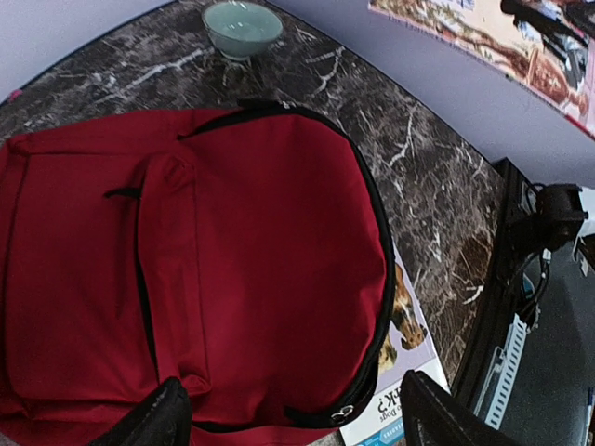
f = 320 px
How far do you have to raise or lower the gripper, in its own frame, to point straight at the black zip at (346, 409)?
down by 10.5 cm

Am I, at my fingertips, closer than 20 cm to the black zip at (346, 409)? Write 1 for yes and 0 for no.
1

